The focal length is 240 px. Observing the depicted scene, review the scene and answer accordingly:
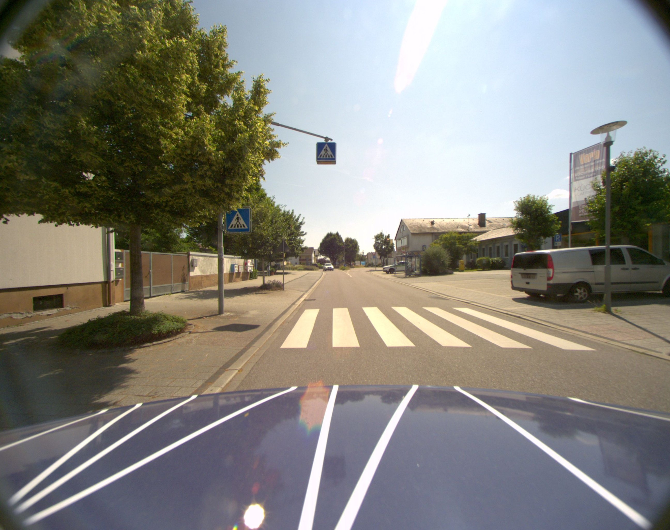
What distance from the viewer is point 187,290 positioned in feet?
39.2

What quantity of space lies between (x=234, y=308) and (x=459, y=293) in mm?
10776

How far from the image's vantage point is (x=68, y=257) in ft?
21.4

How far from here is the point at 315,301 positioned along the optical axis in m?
11.1

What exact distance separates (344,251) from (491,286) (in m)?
55.7

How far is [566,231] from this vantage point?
15.1 m

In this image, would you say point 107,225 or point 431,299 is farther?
point 431,299

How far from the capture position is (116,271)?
8.08 m

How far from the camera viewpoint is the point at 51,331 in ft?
18.3

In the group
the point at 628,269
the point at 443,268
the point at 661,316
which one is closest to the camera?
the point at 661,316

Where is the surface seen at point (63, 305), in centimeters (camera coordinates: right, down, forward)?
(-742, 103, 639)

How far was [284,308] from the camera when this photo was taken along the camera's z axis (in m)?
9.23

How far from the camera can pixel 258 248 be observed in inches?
505

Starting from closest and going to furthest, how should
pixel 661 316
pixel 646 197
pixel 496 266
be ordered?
pixel 661 316 → pixel 646 197 → pixel 496 266

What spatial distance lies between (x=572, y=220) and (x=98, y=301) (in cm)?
2075

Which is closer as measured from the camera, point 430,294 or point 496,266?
point 430,294

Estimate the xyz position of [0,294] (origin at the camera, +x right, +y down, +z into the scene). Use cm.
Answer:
(-739, 60, 517)

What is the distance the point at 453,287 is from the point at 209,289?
1461cm

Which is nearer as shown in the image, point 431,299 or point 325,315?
point 325,315

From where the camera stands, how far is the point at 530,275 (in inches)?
337

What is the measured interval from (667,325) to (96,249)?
15601 mm

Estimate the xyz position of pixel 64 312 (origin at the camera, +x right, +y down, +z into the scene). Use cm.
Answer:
(-743, 122, 643)

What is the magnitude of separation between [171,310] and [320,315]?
513 cm
